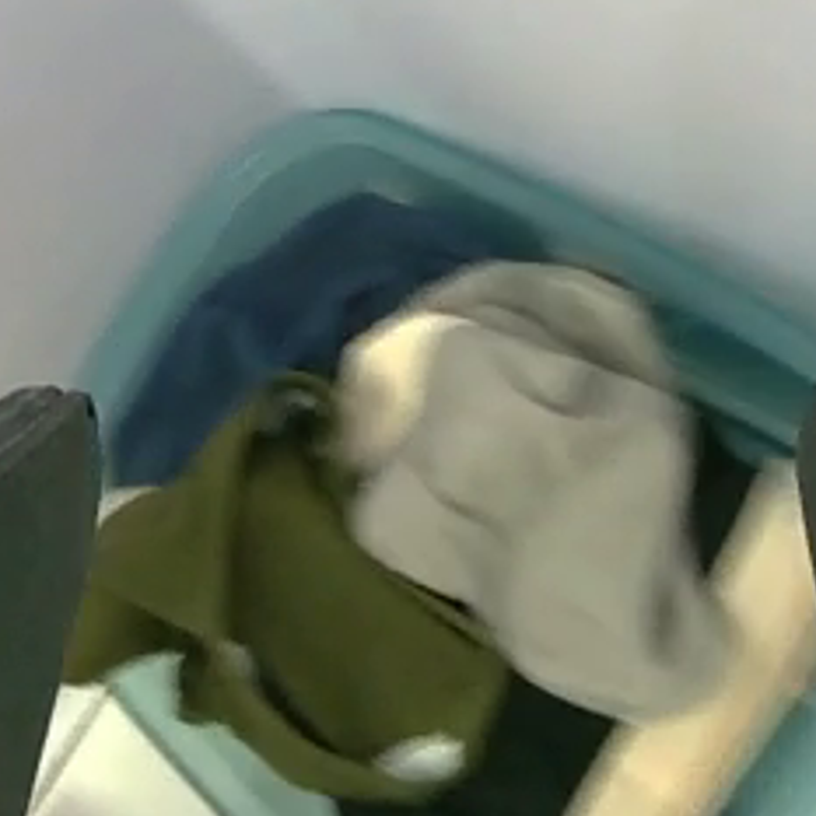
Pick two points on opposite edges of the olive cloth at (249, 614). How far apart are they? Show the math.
True size ≈ 12.6 cm
Edge pixels: (165, 484), (368, 799)
Size in the image = √((368 − 165)² + (799 − 484)²) = 375 px
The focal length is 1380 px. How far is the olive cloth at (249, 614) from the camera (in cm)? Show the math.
Distance = focal length × true size / size in the image = 1380 × 12.6 / 375 = 46.4 cm
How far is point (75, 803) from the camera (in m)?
0.607
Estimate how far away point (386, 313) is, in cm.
54.7
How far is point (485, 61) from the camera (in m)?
0.443
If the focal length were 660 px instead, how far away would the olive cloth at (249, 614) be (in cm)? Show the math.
Distance = focal length × true size / size in the image = 660 × 12.6 / 375 = 22.2 cm
